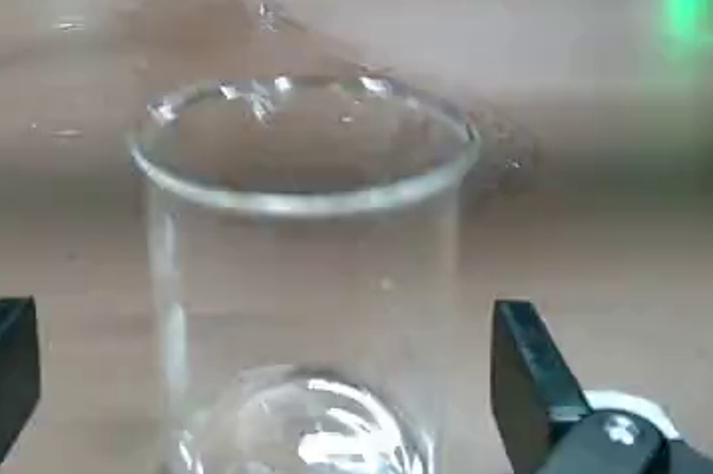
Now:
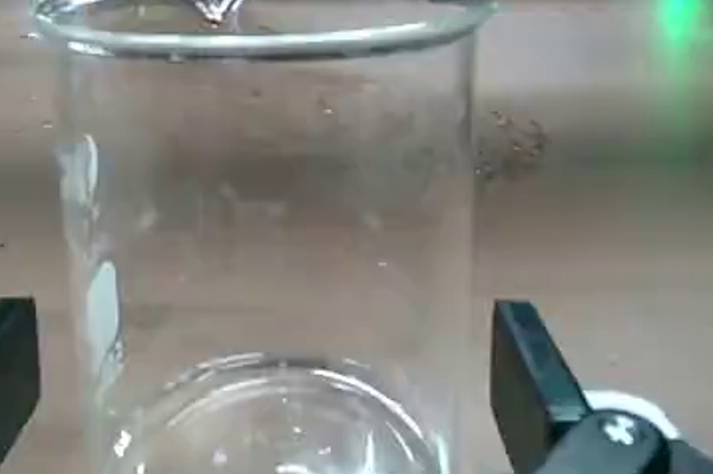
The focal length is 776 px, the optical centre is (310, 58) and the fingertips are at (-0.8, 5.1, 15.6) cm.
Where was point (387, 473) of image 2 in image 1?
[386, 462]
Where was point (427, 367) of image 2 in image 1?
[421, 383]
